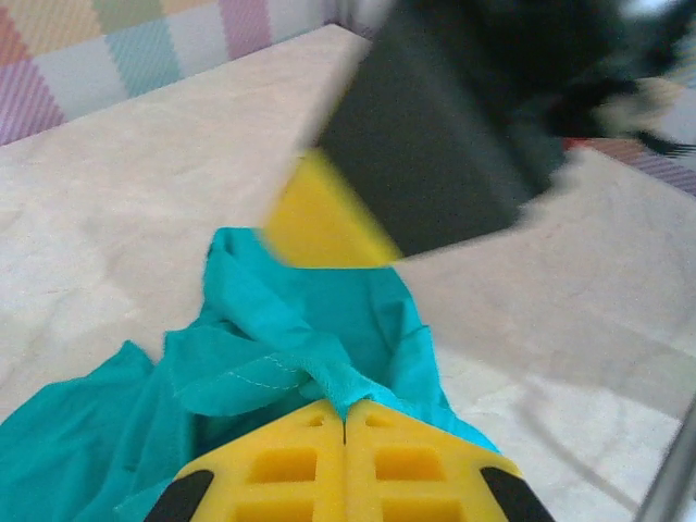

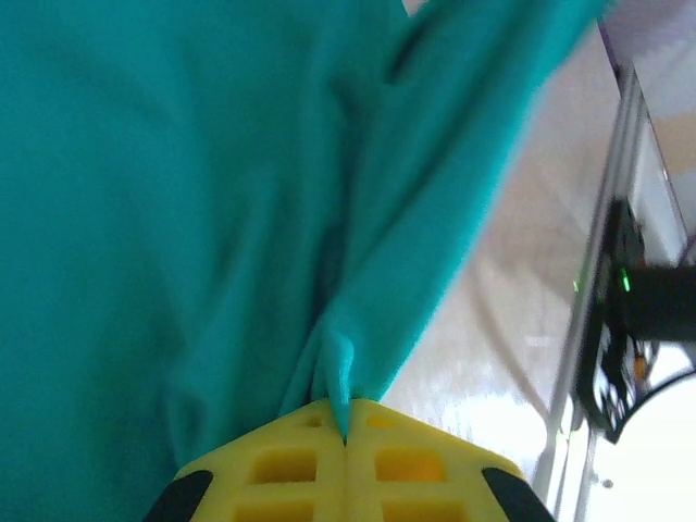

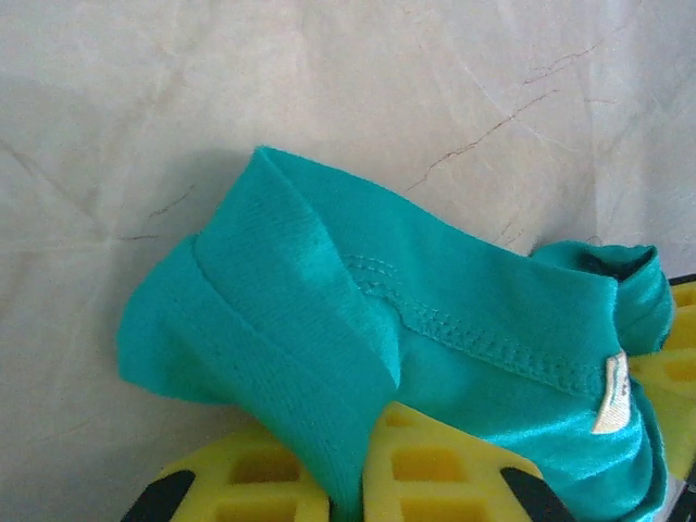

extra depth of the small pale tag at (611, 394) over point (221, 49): 32 mm
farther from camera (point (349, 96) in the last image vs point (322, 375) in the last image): point (349, 96) in the last image
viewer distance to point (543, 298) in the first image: 397 mm
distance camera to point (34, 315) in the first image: 367 mm
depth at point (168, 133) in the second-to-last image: 109 mm
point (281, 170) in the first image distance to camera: 500 mm
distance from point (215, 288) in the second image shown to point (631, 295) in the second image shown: 321 mm
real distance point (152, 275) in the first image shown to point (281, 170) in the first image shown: 191 mm
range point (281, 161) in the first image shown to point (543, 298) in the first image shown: 323 mm
